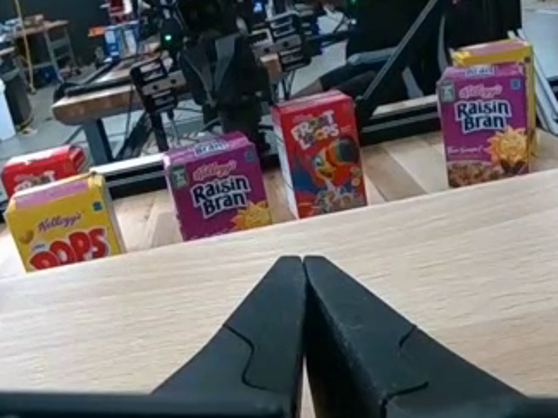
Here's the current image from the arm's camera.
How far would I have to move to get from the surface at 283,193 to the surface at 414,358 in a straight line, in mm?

600 mm or so.

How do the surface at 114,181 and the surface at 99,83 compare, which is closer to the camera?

Should be the surface at 114,181.

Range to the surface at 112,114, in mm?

Around 1781 mm.

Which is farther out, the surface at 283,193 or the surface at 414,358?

The surface at 283,193, by depth.

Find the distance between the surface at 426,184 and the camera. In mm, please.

It's 611 mm away.

